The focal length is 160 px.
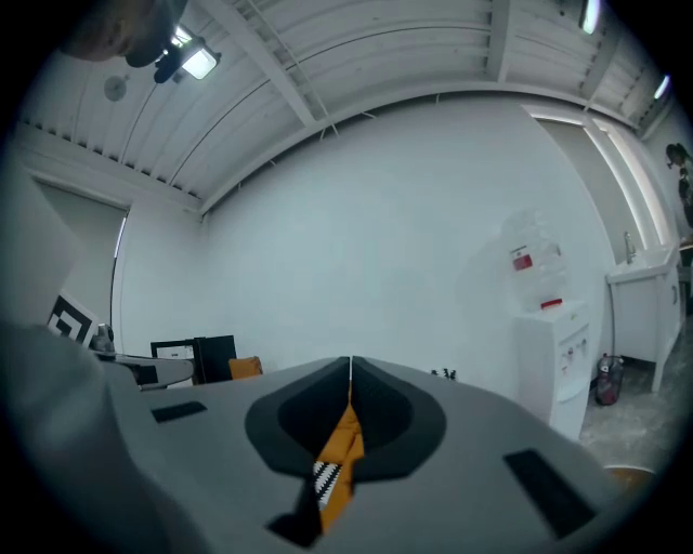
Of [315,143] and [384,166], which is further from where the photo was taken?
[315,143]

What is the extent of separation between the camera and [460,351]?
73.2 cm

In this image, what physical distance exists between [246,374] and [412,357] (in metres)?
1.076

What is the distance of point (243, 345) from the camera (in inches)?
50.40

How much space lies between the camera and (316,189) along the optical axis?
118.5 centimetres

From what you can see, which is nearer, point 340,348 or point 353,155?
point 340,348

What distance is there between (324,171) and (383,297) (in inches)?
42.74

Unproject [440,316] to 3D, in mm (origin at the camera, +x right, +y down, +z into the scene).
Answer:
(488, 212, 798)

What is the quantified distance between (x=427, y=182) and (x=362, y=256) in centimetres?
64.2

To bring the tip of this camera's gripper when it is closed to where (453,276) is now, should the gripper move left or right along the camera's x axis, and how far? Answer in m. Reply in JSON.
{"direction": "right", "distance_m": 0.570}

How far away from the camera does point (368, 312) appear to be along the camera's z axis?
0.936m

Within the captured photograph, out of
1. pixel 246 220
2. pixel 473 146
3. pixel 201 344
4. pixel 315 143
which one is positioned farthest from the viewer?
pixel 246 220

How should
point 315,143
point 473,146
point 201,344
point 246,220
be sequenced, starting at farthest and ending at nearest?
point 246,220, point 315,143, point 201,344, point 473,146

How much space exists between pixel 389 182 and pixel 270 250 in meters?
1.050

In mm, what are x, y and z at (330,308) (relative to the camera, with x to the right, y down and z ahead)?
(-114, 203, 1022)

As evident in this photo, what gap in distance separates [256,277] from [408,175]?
1414mm

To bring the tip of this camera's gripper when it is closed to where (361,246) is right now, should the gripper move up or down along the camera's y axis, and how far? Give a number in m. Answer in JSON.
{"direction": "up", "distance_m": 0.245}

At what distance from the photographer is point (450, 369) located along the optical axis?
73.4 centimetres

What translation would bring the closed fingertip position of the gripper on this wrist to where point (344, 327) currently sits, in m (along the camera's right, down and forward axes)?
(-0.017, 0.255, 0.867)

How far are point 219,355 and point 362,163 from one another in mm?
1972

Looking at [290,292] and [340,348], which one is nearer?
[340,348]

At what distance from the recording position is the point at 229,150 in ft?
4.027

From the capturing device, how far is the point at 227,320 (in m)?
1.395

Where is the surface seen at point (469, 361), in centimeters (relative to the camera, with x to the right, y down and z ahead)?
(64.8, 45.7, 70.5)

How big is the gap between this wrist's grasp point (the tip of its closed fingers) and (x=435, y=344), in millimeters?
884

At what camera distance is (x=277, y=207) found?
131.4cm

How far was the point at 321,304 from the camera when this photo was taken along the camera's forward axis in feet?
3.441
